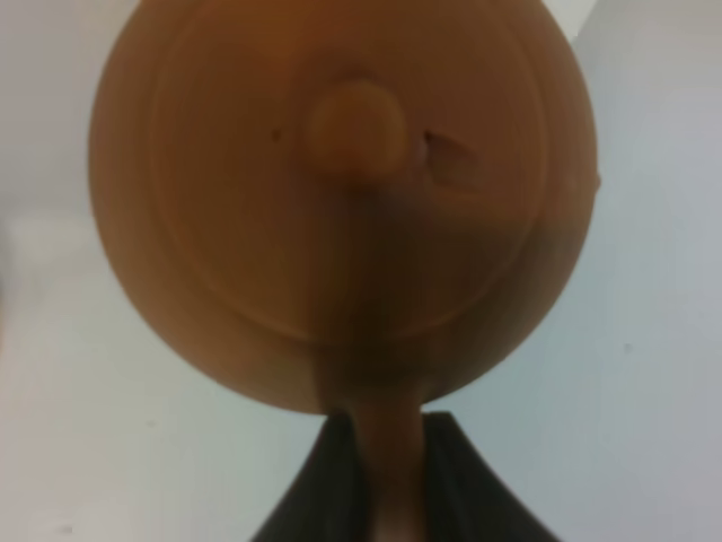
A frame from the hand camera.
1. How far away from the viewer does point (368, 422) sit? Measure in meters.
approx. 0.106 meters
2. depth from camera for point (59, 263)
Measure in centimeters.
approx. 21.0 centimeters
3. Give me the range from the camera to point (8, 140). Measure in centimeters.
approx. 17.6 centimeters
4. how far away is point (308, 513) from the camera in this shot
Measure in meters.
approx. 0.086 meters
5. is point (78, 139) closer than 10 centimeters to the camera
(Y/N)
N
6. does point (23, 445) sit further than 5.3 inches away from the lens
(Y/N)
Y
